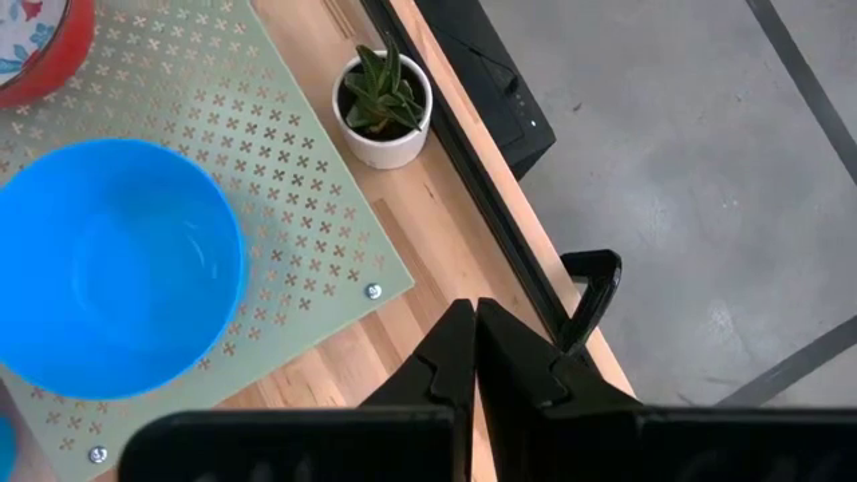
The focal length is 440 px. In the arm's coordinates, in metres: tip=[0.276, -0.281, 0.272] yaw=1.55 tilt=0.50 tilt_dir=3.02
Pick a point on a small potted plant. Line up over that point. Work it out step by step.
Small potted plant: pixel (384, 99)
Where the gripper would land: (440, 309)
Error right in the image ~ -0.038 m
Error up in the image ~ 0.150 m
Image right, in the arm's axes = (cos(yaw), sin(yaw)) = (cos(1.55), sin(1.55)) = (0.021, 1.000)
Image up, in the arm's axes = (-sin(yaw), cos(yaw)) = (-1.000, 0.021)
Move = error right * image right + error up * image up = -0.038 * (0.021, 1.000) + 0.150 * (-1.000, 0.021) = (-0.151, -0.035) m
Target = tip + move = (0.276, -0.281) + (-0.151, -0.035) = (0.125, -0.316) m
Length of the move = sqrt((-0.151)**2 + (-0.035)**2) = 0.155 m
Lined up before the move (within 0.02 m)? 0.155 >= 0.02, so no
